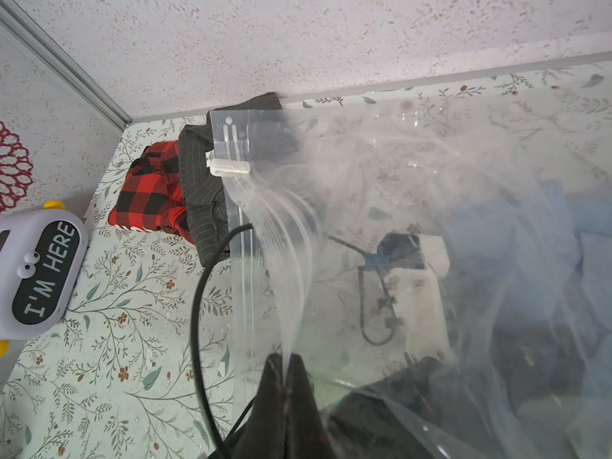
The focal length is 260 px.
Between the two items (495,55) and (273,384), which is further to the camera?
(495,55)

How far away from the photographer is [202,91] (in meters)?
0.523

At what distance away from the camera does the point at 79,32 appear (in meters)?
0.432

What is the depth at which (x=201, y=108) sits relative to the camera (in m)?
0.556

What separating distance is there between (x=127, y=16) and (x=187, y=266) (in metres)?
0.407

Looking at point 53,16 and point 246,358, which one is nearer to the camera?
point 246,358

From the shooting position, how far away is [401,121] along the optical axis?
1.328ft

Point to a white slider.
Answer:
[229,166]

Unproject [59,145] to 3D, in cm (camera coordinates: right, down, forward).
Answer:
(-51.5, -16.3, 48.7)

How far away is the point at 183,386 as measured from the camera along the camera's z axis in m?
0.325

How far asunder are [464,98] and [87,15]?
2.080 feet

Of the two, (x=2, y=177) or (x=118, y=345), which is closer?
(x=118, y=345)

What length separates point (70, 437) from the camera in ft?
1.081

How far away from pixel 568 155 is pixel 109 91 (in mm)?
819

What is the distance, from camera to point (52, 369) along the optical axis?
37.4 centimetres

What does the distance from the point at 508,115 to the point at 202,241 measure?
1.464ft

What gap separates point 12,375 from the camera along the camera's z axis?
0.385 m

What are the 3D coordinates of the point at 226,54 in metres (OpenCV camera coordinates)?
(-0.147, -0.297, 0.452)
